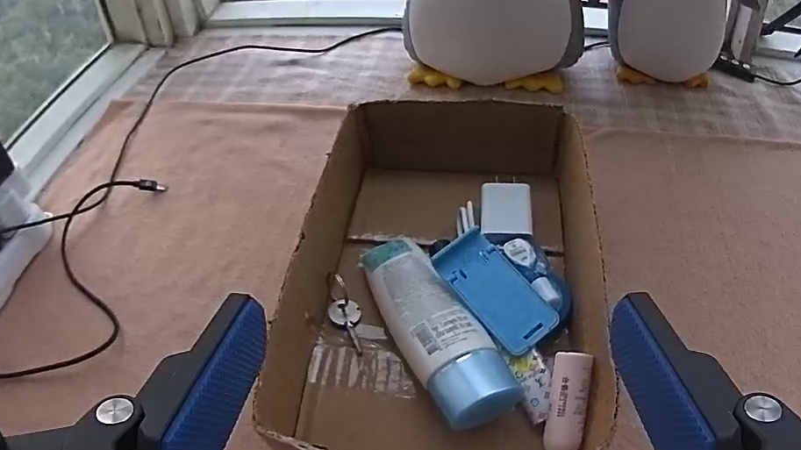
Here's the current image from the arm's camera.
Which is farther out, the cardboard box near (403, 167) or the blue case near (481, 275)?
Looks like the cardboard box.
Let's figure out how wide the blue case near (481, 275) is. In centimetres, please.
That'd be about 3.5 centimetres.
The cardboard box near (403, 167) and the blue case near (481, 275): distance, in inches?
Estimated: 5.8 inches.
